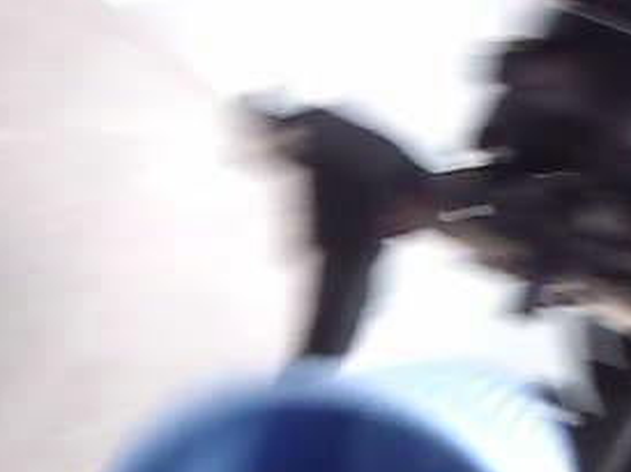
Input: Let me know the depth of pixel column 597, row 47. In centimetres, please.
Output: 22.7 cm
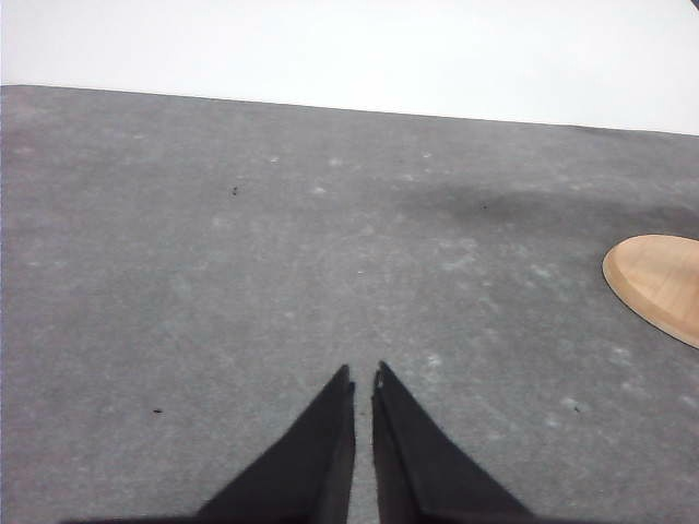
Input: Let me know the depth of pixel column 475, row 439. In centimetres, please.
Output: 25.1 cm
